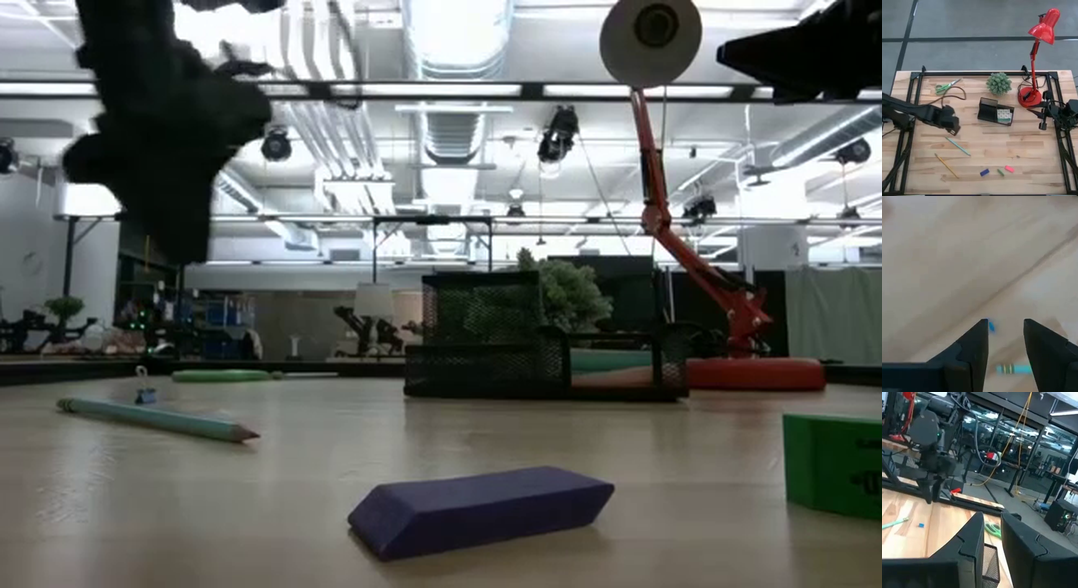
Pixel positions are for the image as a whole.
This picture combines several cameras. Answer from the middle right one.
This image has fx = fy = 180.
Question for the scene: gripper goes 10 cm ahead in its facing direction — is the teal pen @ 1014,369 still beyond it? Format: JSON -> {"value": false}
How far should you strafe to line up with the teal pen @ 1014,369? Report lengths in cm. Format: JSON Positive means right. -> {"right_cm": 1.8}
